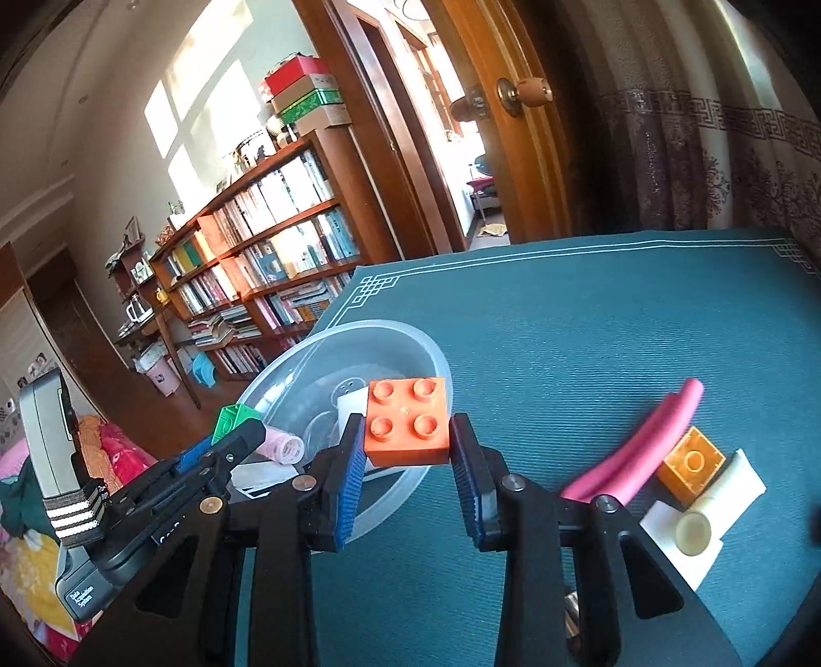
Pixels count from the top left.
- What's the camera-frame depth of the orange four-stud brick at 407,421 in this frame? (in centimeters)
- 11.1cm
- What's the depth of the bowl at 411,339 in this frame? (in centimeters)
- 26.2cm
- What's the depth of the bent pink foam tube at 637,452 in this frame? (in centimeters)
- 12.7cm
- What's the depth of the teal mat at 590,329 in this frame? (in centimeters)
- 23.9cm
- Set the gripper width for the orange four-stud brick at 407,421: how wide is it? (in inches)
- 1.2in
